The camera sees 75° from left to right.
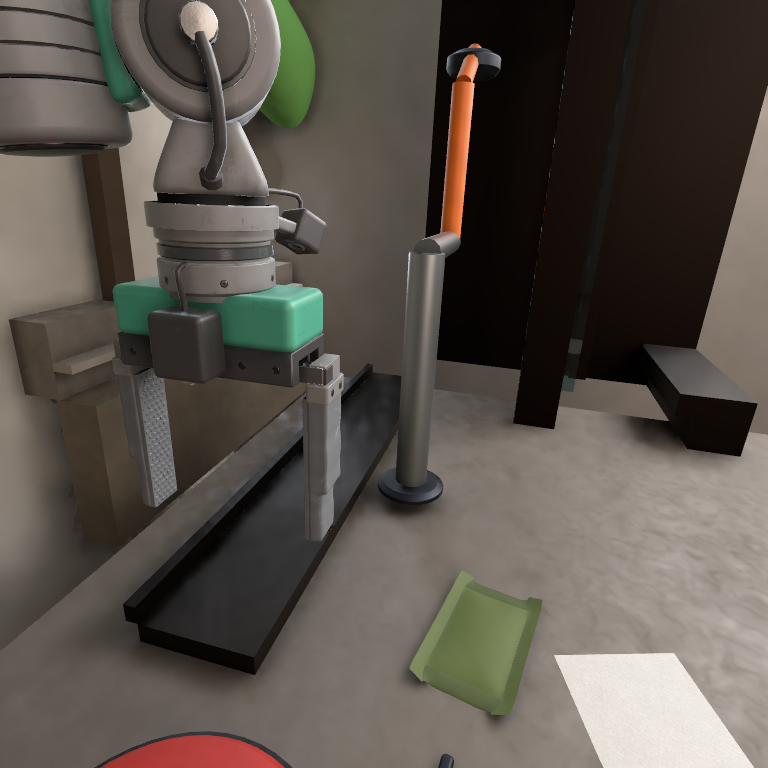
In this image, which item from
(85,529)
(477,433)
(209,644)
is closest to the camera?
(209,644)

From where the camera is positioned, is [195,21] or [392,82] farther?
[392,82]

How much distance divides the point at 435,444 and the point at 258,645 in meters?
0.58

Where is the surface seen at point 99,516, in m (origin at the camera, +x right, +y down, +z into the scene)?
(-0.706, 0.329, 1.248)

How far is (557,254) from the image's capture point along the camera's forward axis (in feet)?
3.31

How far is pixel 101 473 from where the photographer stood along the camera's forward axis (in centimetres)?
119.7

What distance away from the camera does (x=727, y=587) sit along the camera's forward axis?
67.6 centimetres

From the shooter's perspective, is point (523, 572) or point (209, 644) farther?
point (523, 572)

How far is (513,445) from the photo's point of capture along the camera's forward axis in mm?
1044

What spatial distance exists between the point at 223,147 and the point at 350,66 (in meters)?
2.00

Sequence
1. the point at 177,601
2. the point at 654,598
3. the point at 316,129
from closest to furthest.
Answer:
the point at 177,601 → the point at 654,598 → the point at 316,129

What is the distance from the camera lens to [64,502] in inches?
52.32

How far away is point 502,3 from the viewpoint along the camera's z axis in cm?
123.4

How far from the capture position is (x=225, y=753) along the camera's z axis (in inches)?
13.72

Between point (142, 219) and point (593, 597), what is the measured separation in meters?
1.48

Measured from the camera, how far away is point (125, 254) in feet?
4.35

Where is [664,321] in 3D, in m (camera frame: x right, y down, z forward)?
(0.764, -0.170, 1.370)

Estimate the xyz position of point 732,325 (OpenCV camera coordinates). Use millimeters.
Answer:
(1284, -216, 1853)

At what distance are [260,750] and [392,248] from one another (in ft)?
6.30

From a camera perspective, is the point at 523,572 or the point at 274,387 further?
the point at 274,387

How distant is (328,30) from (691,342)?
5.522 ft

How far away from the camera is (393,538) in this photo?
0.74 meters

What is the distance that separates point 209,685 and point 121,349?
390 millimetres
